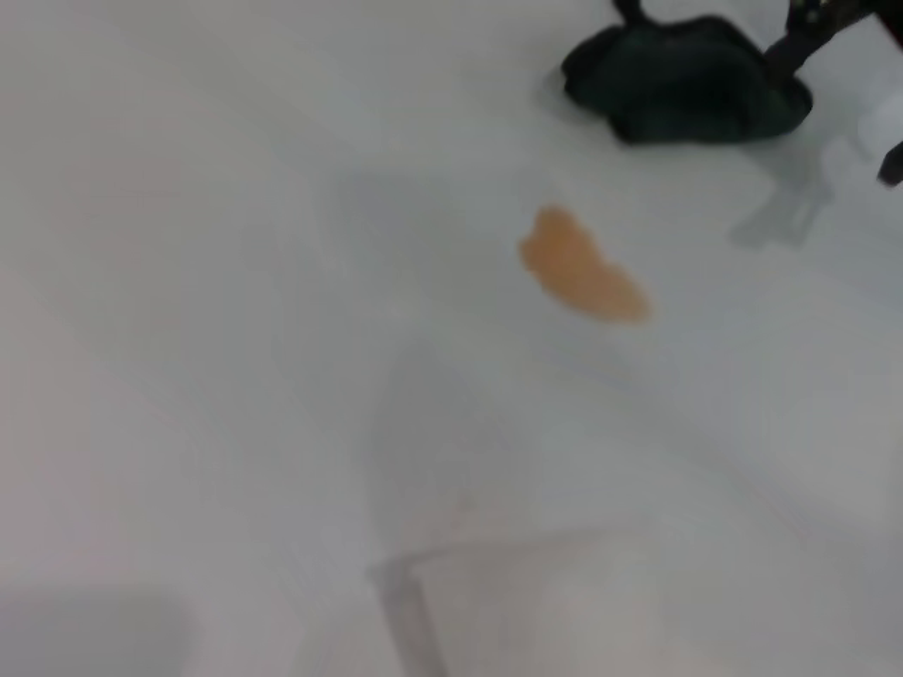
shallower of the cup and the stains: The cup
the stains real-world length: 2.3 in
